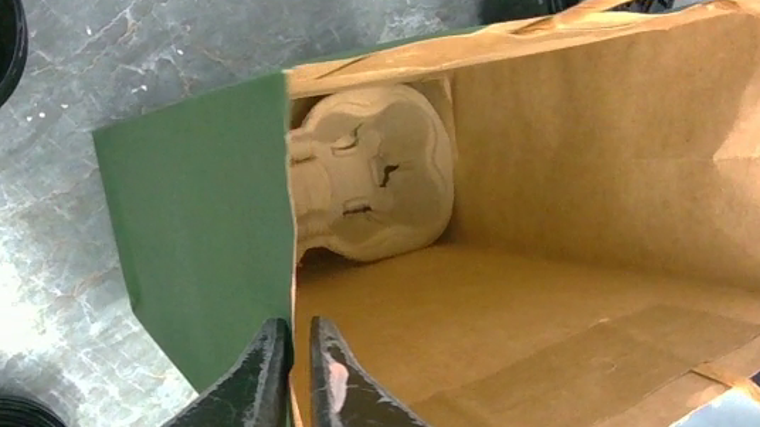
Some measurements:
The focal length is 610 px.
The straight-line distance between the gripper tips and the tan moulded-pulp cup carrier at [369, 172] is 23.5 cm.
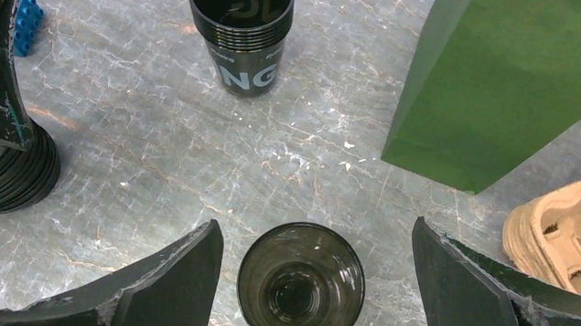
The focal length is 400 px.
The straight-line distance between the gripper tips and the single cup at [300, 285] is 22.3 cm.
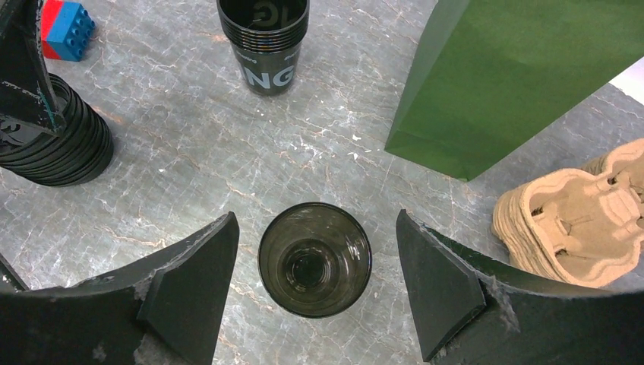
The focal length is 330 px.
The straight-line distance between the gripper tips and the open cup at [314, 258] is 20.2 cm.
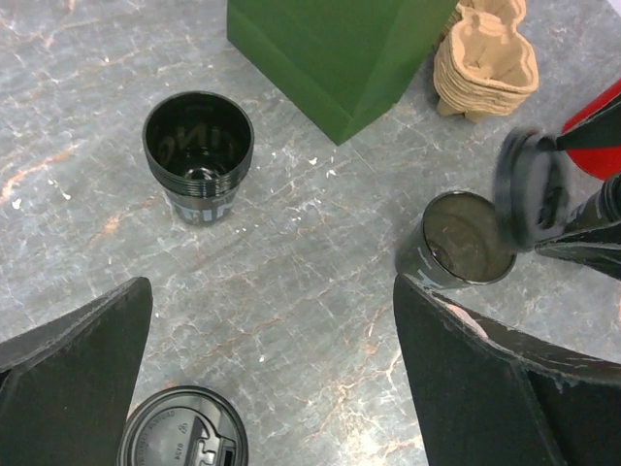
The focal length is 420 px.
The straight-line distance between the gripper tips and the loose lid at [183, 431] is 21.1 cm.
